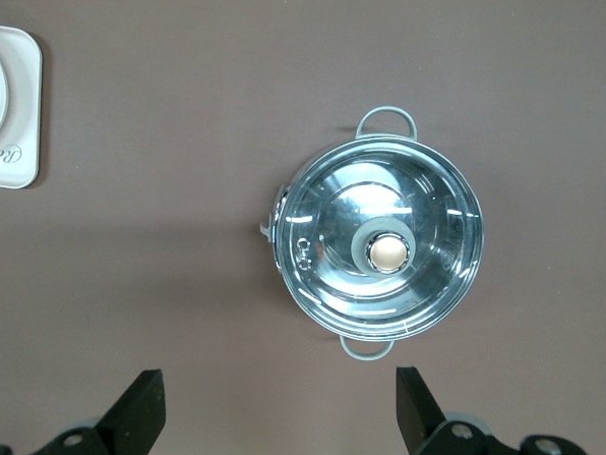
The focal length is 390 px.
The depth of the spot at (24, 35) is 54.4 cm.
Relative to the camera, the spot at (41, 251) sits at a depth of 59.7 cm.
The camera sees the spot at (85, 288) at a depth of 60.5 cm.
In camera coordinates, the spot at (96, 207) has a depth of 58.6 cm.
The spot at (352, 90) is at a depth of 55.7 cm.
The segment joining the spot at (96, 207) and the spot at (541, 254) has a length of 67.4 cm.
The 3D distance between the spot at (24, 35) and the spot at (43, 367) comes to 49.8 cm.
